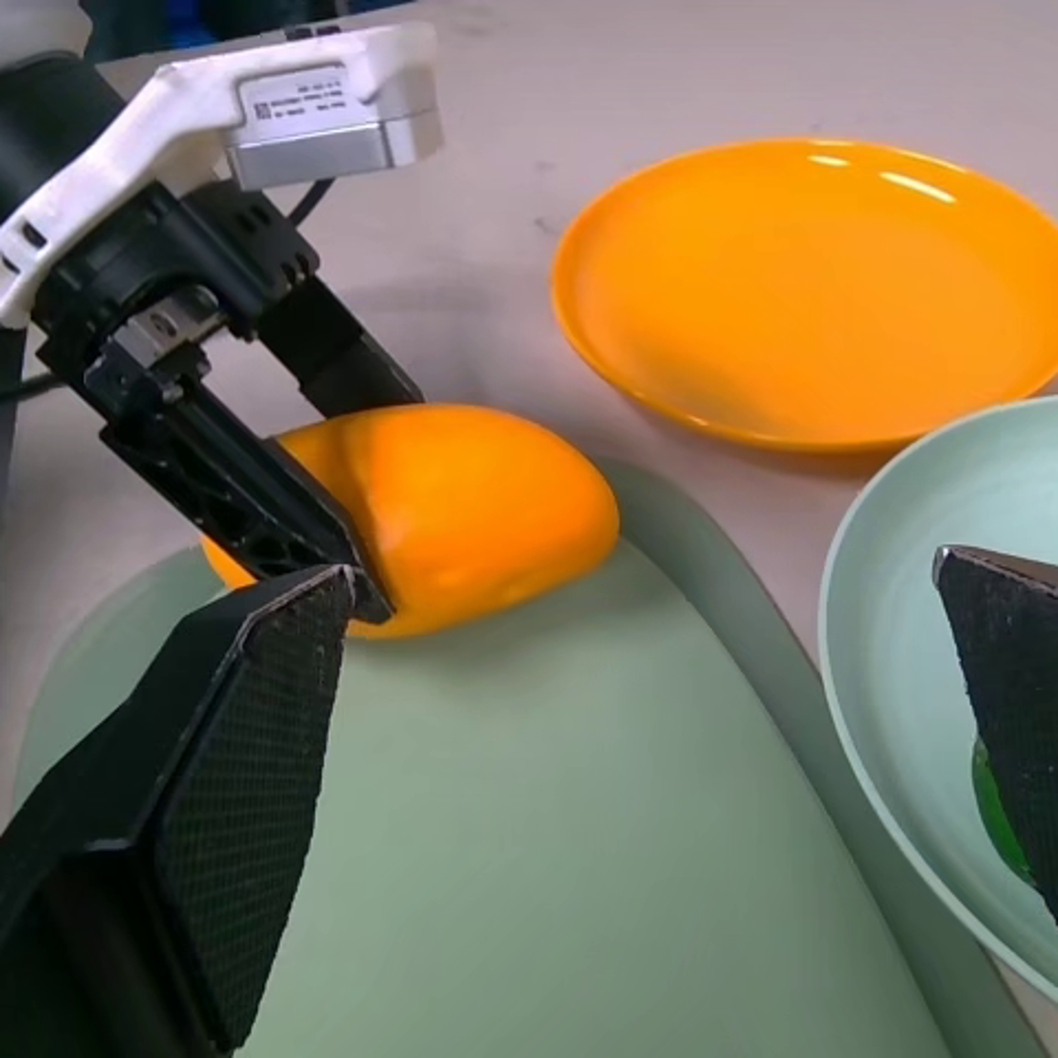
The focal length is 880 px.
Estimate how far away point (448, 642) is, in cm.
24.4
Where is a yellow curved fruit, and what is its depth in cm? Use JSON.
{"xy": [481, 512], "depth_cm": 20.9}
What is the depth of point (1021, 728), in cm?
8.5
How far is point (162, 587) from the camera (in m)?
0.268
